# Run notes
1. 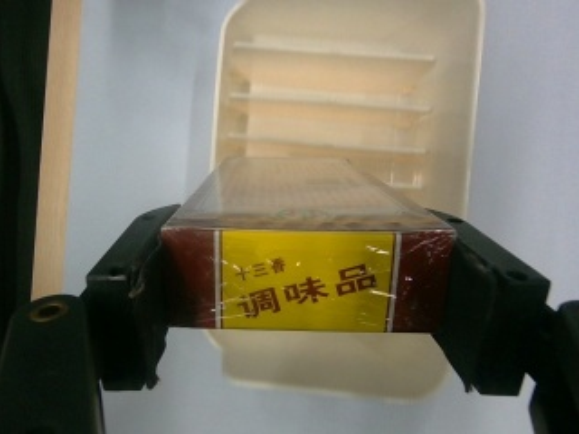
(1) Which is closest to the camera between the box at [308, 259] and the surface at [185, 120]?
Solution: box at [308, 259]
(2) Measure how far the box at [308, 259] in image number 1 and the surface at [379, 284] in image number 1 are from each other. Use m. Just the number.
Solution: 0.016
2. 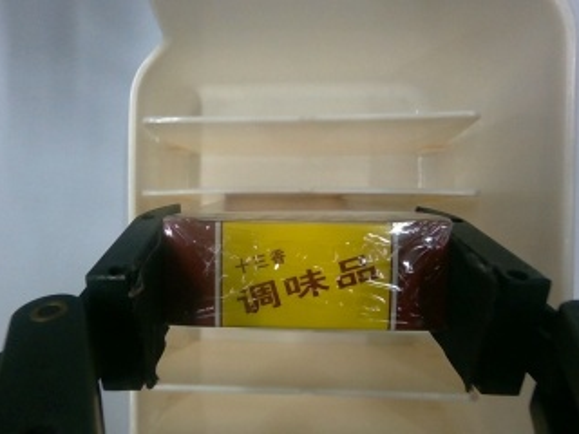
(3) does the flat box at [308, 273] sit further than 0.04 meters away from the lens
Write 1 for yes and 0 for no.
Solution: 1
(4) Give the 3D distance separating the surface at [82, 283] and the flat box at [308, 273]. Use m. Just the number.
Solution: 0.177
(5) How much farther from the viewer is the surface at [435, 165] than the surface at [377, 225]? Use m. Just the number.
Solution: 0.120
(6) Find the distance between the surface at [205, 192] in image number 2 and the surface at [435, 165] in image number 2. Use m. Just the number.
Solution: 0.115
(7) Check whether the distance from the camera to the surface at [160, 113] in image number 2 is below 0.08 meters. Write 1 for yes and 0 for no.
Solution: 0
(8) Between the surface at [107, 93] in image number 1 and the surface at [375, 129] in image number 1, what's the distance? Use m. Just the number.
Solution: 0.201
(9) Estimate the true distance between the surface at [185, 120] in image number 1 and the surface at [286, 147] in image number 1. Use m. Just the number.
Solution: 0.088
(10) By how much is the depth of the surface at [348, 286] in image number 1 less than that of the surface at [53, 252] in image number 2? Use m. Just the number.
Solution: 0.128
